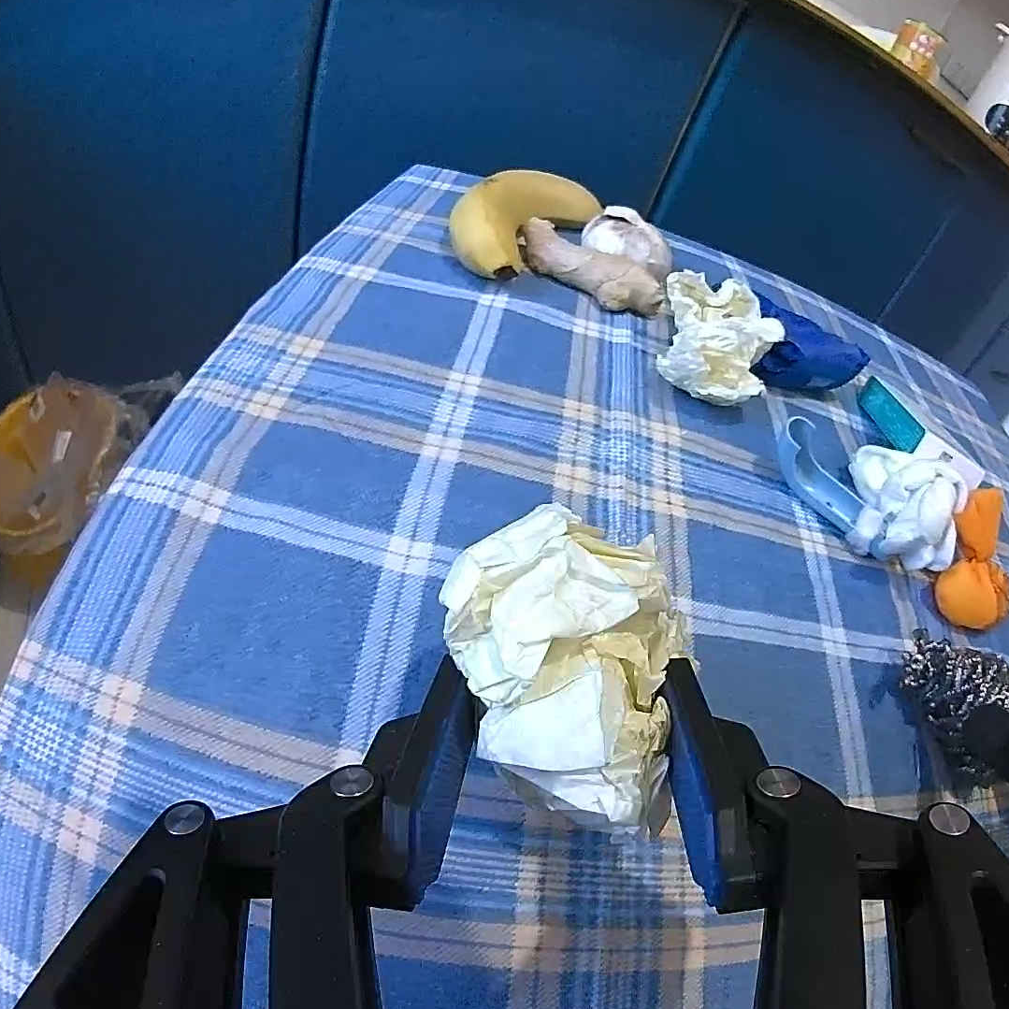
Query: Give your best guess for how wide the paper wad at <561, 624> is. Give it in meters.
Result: Maybe 0.04 meters.
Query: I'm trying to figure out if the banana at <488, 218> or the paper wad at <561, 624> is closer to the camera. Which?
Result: The paper wad is nearer.
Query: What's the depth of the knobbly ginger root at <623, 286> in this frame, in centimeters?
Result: Roughly 28 centimeters.
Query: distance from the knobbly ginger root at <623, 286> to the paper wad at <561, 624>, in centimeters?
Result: My estimate is 23 centimeters.
